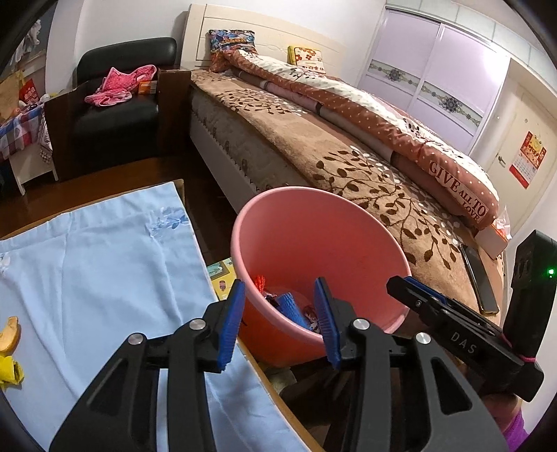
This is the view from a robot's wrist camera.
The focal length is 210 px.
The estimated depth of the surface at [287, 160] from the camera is 48 cm.
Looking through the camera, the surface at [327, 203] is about 31 cm away.
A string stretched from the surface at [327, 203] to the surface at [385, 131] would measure 34 cm.
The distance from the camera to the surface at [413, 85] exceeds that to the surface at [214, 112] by 98 cm.
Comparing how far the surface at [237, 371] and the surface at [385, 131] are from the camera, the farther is the surface at [385, 131].
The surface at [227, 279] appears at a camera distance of 43 cm.
